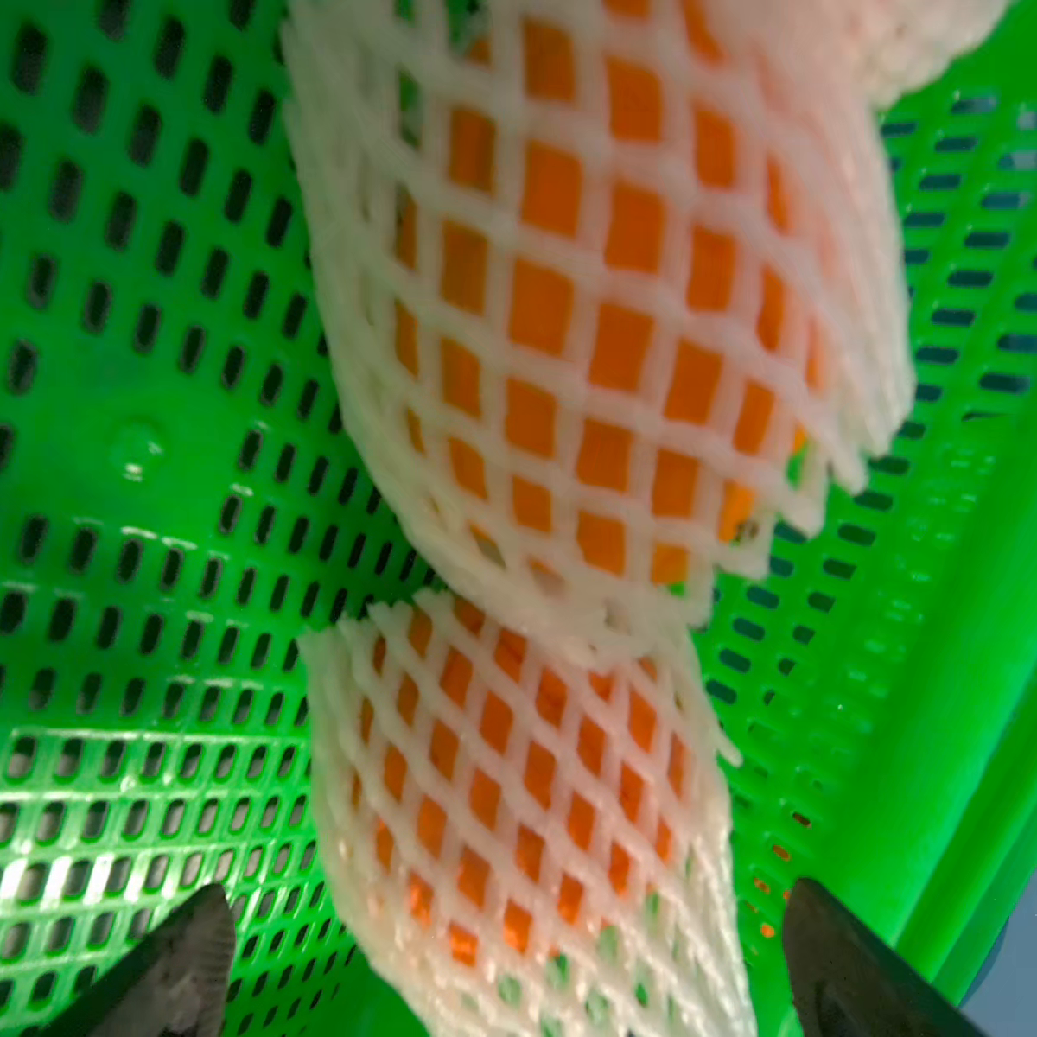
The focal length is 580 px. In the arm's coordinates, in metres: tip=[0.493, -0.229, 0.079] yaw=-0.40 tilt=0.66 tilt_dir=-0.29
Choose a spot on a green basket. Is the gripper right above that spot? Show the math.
Green basket: at (37, 505)
Where the gripper would land: (509, 882)
Gap right in the picture ≈ -0.046 m
Gap up in the picture ≈ 0.055 m
Picture right, in the arm's axes = (cos(yaw), sin(yaw)) = (cos(-0.40), sin(-0.40)) = (0.921, -0.389)
Picture up, in the arm's axes = (-sin(yaw), cos(yaw)) = (0.389, 0.921)
Move = gap right × picture right + gap up × picture up = -0.046 × (0.921, -0.389) + 0.055 × (0.389, 0.921) = (-0.021, 0.069) m
New position = tip + move = (0.493, -0.229) + (-0.021, 0.069) = (0.472, -0.160) m
Distance to move = √((-0.021)² + 0.069²) = 0.072 m
Lined up (within 0.02 m)? 0.072 ≥ 0.02, so no
